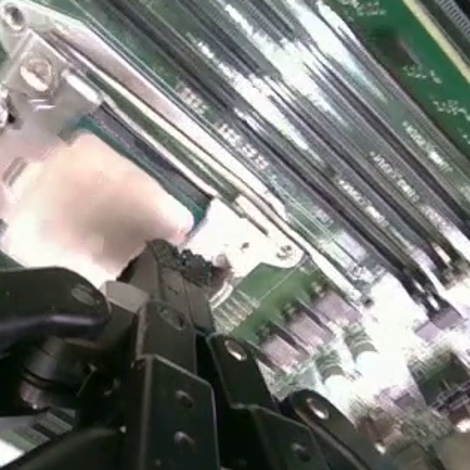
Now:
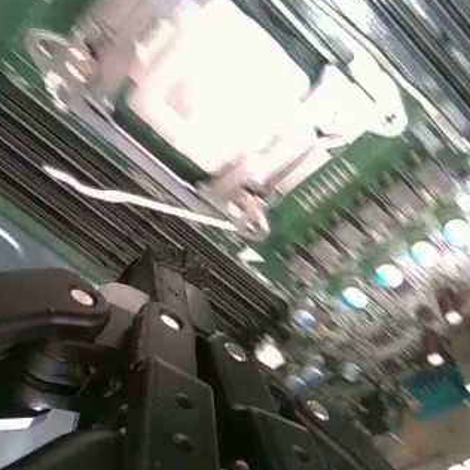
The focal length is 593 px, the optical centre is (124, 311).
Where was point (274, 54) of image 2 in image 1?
[152, 191]
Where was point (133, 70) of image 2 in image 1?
[0, 209]
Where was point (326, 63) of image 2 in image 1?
[210, 197]
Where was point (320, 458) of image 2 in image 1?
on the gripper
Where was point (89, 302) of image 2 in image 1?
on the gripper
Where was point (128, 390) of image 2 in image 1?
on the gripper
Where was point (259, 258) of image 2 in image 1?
hidden
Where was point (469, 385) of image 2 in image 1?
out of view
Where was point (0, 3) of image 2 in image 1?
out of view
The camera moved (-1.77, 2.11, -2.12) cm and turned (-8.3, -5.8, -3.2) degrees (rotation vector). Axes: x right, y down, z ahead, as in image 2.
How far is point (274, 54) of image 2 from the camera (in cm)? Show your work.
Match in image 1: (152, 191)
Lens distortion: small
With the camera's turn undone = (152, 191) rotated by (8.3, 5.8, 3.2) degrees = (225, 100)
Parallax in x = 225 - 274 = -49 px
Pixels from centre = 225 - 124 = 101 px
Depth = (focal length * move right - pixels from centre * move ahead) / parallax = (593 * (-1.77) - 101 * (-2.12)) / (-49) = (-1049.61 - (-214.12)) / (-49) = -835.49 / (-49) = 17.1 cm
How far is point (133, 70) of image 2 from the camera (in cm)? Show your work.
Match in image 1: (0, 209)
Lens distortion: small
With the camera's turn undone = (0, 209) rotated by (8.3, 5.8, 3.2) degrees = (67, 115)
Parallax in x = 67 - 133 = -66 px
Pixels from centre = 67 - 124 = -57 px
Depth = (focal length * move right - pixels from centre * move ahead) / parallax = (593 * (-1.77) - (-57) * (-2.12)) / (-66) = (-1049.61 - 120.84) / (-66) = -1170.45 / (-66) = 17.7 cm
